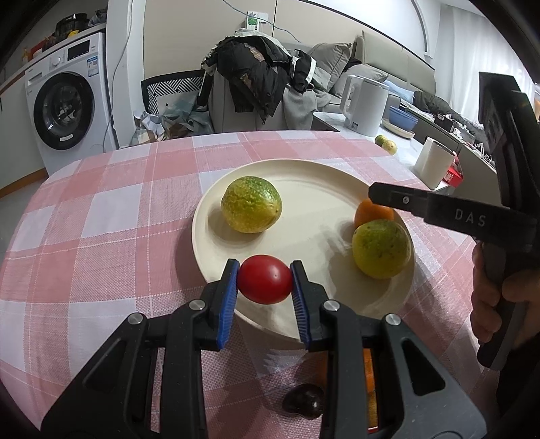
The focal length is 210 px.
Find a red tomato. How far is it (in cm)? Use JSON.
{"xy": [265, 284], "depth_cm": 11.0}
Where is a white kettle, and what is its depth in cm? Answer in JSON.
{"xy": [366, 105], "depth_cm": 62.6}
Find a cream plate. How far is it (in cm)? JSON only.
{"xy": [304, 199], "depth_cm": 22.7}
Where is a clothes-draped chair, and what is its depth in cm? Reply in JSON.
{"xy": [257, 81], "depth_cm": 81.5}
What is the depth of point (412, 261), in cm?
14.6
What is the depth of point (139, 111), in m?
1.107
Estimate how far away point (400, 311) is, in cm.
14.0
